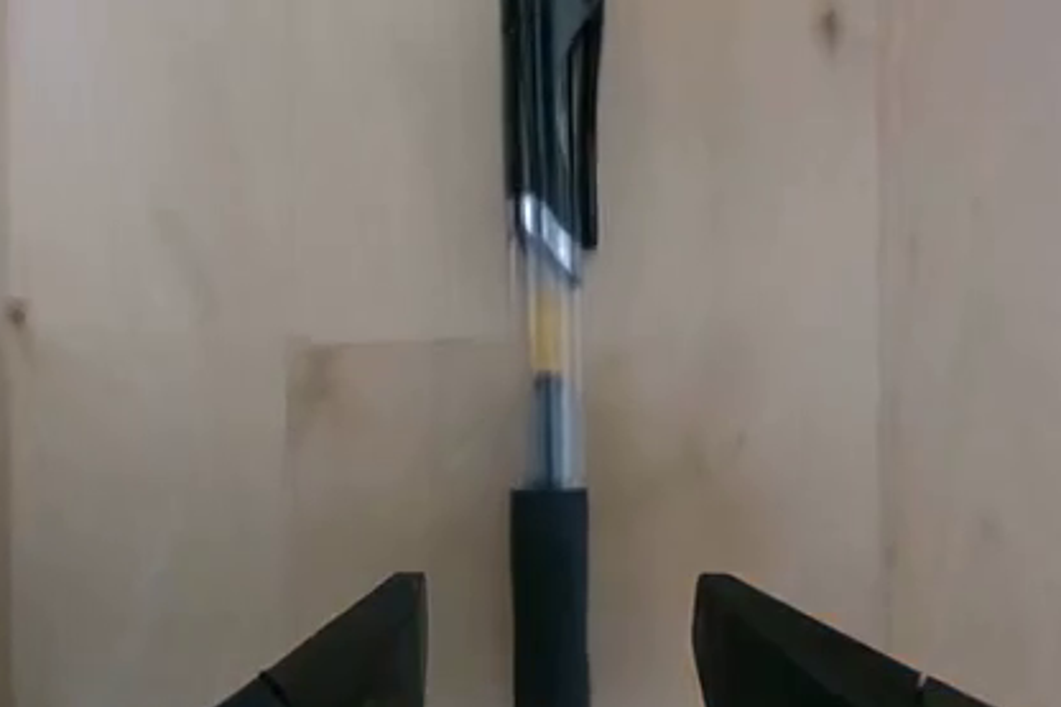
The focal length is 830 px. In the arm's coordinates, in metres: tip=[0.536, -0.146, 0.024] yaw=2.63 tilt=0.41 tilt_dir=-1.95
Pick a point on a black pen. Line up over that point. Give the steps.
Black pen: at (549, 437)
Where the gripper would land: (553, 592)
Gap right in the image ≈ 0.000 m
Gap up in the image ≈ 0.023 m
Image right, in the arm's axes = (cos(yaw), sin(yaw)) = (cos(2.63), sin(2.63)) = (-0.872, 0.490)
Image up, in the arm's axes = (-sin(yaw), cos(yaw)) = (-0.490, -0.872)
Move = gap right * image right + gap up * image up = 0.000 * (-0.872, 0.490) + 0.023 * (-0.490, -0.872) = (-0.011, -0.020) m
Goal = tip + move = (0.536, -0.146) + (-0.011, -0.020) = (0.525, -0.166) m
Length of the move = sqrt((-0.011)^2 + (-0.020)^2) = 0.023 m
Lined up to begin with (within 0.02 m)? 0.023 >= 0.02, so no
